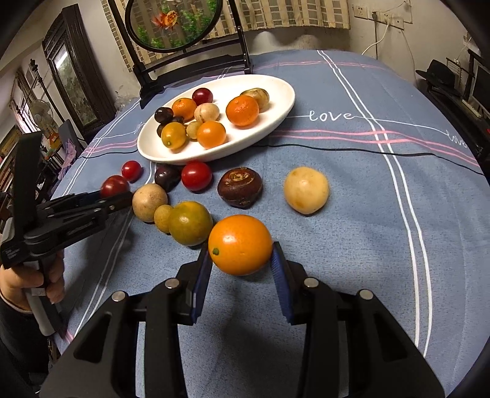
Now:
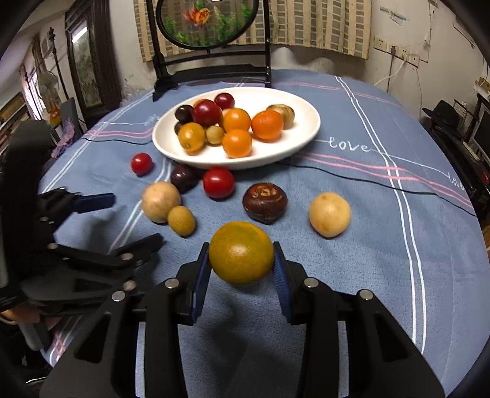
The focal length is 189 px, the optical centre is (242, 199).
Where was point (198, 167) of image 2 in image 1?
[176, 164]
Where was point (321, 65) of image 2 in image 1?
[305, 43]
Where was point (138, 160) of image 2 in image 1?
[127, 168]
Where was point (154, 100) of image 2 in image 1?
[142, 107]
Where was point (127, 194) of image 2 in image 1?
hidden
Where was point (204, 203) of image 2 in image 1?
[185, 197]
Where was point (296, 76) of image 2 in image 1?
[277, 57]
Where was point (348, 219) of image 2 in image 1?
[324, 192]
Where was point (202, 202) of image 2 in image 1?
[184, 196]
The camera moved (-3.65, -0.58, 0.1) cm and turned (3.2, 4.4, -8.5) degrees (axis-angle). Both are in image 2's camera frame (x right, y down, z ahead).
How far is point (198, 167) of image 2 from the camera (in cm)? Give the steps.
Same point in image 1: (176, 164)
Lens distortion: small
Without the rotation = (176, 164) rotated by (-3.2, -4.4, 8.5) degrees = (165, 163)
Disparity in x = 165 - 198 = -33 px
Pixels from centre = 165 - 242 = -77 px
Depth = (focal length · move right - pixels from centre · move ahead) / disparity = (189 · (-3.65) - (-77) · 0.1) / (-33) = (-689.85 - (-7.7)) / (-33) = -682.15 / (-33) = 20.7 cm
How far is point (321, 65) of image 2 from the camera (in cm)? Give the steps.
Same point in image 1: (305, 43)
Lens distortion: too large to triangulate
Estimated depth ≈ 82.2 cm
